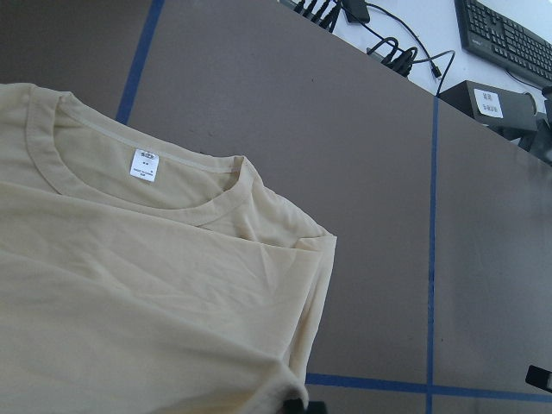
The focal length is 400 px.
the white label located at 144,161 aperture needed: 0.020m
